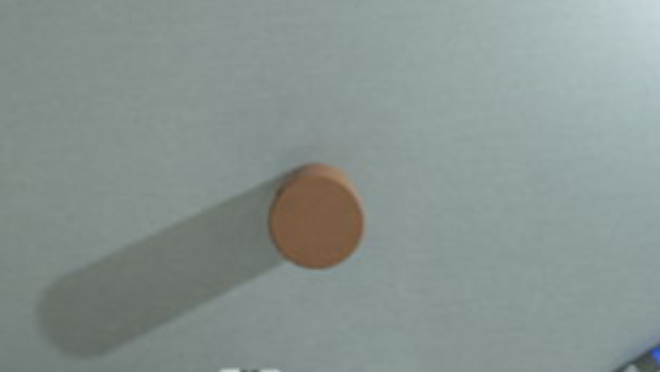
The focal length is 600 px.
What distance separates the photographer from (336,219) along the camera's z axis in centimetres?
23.6

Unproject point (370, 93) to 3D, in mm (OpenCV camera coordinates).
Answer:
(18, -42, 283)

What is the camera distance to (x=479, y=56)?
0.282 m

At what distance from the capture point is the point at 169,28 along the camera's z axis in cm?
27.6

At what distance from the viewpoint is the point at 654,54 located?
0.285 m

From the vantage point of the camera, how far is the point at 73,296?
0.290 m

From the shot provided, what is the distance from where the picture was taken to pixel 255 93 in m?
0.281

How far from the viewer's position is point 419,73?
0.282m

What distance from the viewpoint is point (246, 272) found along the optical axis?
0.291 meters

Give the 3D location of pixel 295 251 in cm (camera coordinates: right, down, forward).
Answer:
(-1.4, 2.7, 23.7)

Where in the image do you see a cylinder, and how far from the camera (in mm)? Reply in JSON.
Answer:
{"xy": [317, 217], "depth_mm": 236}
